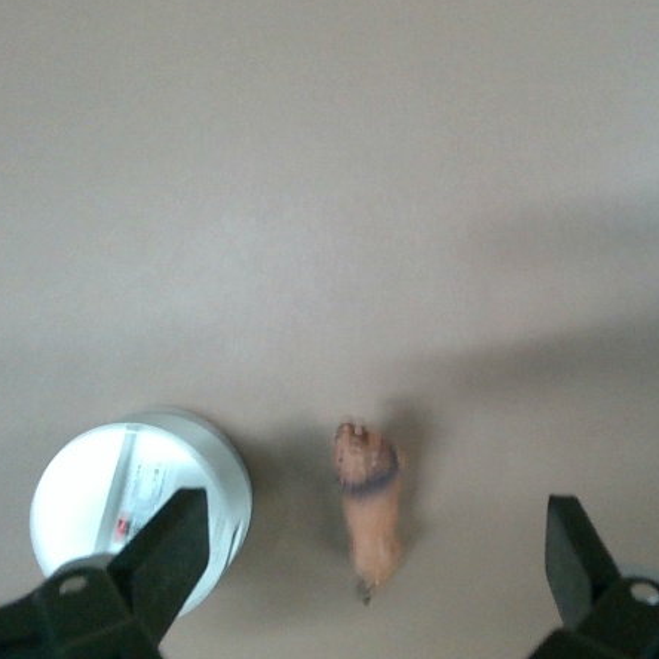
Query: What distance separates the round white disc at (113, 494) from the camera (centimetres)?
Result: 31.5cm
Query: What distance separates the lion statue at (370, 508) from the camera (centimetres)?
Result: 29.4cm
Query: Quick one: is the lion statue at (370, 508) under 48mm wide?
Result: yes
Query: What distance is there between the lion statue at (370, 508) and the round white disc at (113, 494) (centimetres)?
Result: 14.5cm
